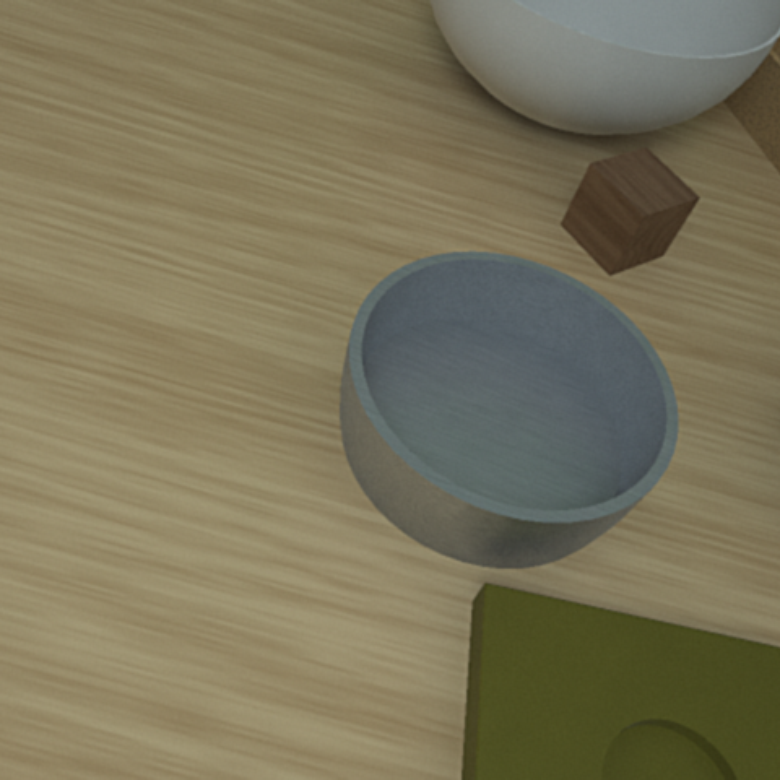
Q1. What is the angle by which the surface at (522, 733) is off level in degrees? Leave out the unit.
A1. 0

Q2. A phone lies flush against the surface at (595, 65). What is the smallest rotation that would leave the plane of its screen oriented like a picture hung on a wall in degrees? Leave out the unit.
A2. 5

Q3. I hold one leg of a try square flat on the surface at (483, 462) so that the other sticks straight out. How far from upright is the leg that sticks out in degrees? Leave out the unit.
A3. 0

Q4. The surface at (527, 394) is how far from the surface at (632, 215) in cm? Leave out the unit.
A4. 8.8

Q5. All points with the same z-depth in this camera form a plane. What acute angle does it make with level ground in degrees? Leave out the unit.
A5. 40

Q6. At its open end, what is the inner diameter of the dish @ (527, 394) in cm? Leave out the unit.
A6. 9.3

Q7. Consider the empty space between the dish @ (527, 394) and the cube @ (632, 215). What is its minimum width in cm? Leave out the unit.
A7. 5.4

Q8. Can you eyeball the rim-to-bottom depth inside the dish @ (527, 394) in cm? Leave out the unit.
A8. 2.7

